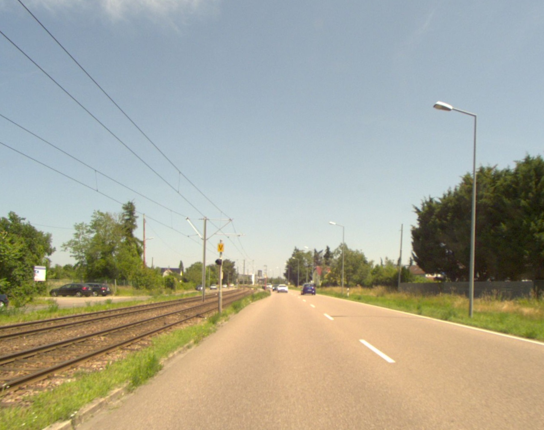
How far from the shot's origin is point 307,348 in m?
9.49

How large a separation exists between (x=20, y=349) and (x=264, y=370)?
6.39 metres

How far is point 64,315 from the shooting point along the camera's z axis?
1751 centimetres

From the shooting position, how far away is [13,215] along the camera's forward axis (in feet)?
254

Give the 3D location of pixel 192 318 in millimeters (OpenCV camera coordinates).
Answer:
(-3844, 5023, 18425)

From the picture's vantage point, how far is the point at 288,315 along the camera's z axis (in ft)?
65.3

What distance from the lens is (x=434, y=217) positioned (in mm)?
35424

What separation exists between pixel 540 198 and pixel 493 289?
9493mm

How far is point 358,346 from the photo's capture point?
31.6ft

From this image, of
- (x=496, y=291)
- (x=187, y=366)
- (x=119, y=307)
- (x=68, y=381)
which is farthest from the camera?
(x=496, y=291)

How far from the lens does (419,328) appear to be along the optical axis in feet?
43.8

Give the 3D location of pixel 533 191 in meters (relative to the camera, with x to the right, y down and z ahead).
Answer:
(16.92, -1.44, 25.39)

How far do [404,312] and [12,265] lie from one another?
24.8 m

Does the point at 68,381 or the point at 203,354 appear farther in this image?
the point at 203,354

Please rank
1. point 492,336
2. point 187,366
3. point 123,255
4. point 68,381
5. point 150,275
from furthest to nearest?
point 123,255 → point 150,275 → point 492,336 → point 187,366 → point 68,381

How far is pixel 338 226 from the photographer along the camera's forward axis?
45228mm

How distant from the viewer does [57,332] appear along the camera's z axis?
12.6 metres

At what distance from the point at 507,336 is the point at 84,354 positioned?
38.3 ft

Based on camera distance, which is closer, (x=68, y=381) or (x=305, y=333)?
(x=68, y=381)

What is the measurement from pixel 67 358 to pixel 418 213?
3921 centimetres

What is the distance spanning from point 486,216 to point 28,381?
29341mm

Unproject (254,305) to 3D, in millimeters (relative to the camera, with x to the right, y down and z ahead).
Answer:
(-1291, 6670, 27739)

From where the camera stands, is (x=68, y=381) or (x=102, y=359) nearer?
(x=68, y=381)
